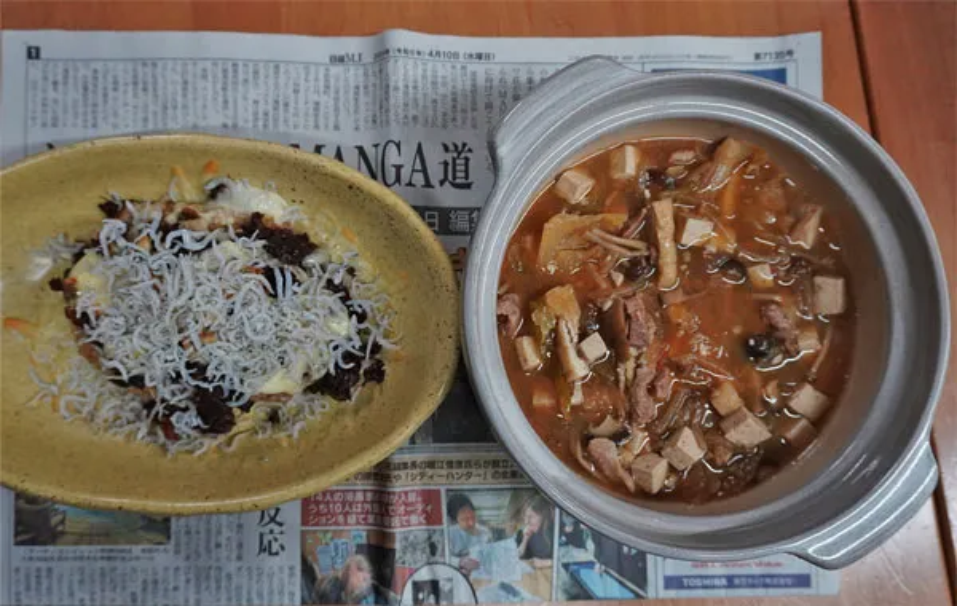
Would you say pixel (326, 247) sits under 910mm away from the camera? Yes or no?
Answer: yes
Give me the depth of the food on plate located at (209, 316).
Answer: roughly 505mm
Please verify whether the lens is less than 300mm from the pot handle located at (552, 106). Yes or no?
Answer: no
